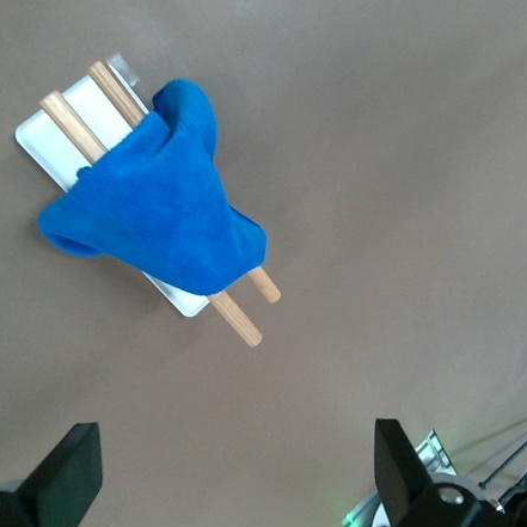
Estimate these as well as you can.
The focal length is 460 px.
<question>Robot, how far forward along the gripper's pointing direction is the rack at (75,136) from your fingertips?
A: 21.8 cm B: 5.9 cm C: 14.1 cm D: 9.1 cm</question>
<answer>C</answer>
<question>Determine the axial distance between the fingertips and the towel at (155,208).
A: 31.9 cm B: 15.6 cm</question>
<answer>B</answer>
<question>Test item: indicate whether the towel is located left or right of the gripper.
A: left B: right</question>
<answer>A</answer>
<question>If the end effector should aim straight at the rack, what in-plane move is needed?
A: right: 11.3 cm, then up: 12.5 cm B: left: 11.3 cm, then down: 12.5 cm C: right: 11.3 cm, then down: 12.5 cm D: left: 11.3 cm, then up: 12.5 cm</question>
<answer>D</answer>
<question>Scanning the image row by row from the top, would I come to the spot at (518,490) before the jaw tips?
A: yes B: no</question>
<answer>B</answer>
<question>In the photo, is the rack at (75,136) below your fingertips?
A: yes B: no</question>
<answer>B</answer>
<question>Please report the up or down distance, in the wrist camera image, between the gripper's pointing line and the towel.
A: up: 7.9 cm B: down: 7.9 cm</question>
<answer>A</answer>
